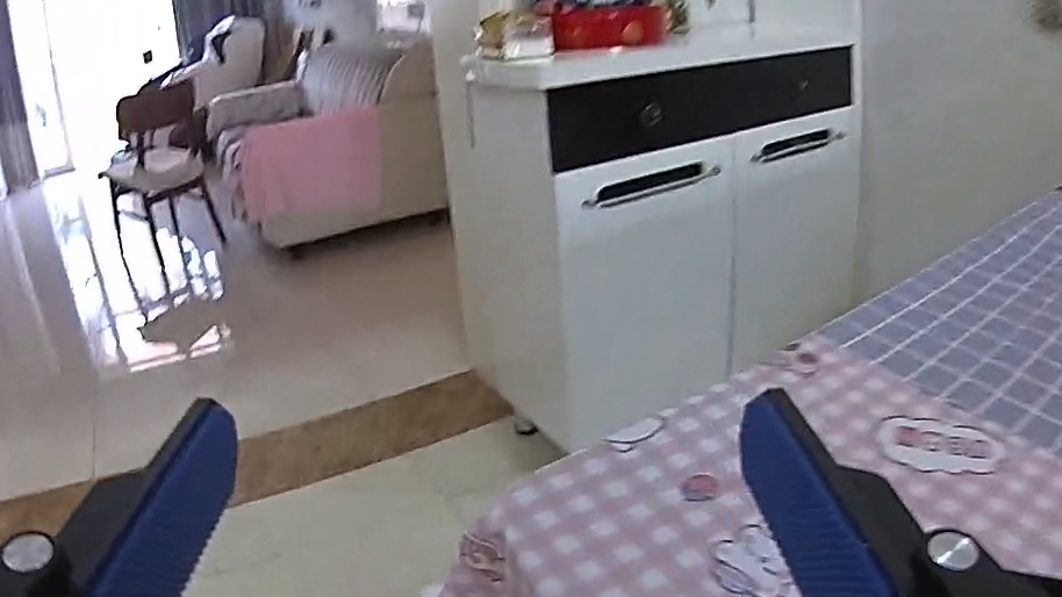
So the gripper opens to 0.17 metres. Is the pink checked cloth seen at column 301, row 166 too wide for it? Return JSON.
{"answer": true}
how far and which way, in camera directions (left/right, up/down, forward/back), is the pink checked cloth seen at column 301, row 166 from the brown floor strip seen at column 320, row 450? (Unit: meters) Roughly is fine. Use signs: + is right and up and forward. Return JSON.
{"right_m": -0.33, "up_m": 0.77, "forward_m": 1.16}
